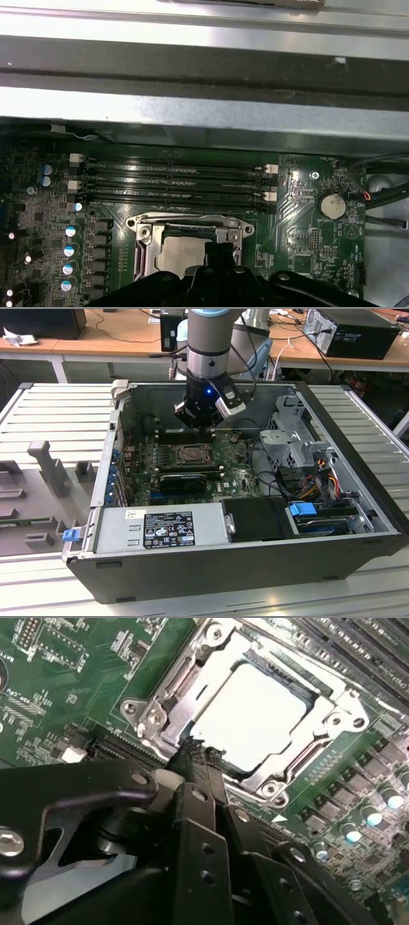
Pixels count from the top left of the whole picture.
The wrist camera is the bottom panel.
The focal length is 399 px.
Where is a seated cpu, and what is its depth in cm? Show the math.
Position in the image: (255, 716)
Edges: (226, 752), (278, 684)
Size in the image = √((278 − 226)² + (752 − 684)²) = 86 px
Actual size ≈ 3.9 cm
Distance = focal length × actual size / size in the image = 399 × 3.9 / 86 = 18.1 cm
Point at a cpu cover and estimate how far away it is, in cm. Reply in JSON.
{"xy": [198, 692], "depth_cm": 17.7}
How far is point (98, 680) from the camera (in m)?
0.183
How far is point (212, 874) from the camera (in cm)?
8.4
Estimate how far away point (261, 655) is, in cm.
17.0
